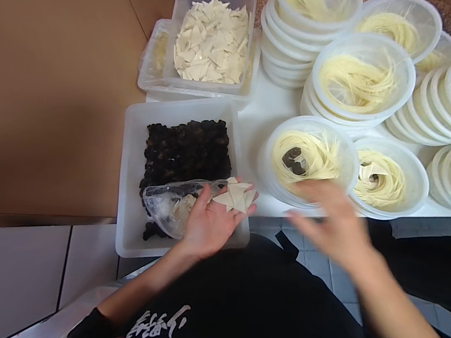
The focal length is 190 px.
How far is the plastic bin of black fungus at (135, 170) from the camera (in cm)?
49.0
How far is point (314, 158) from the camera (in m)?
0.401
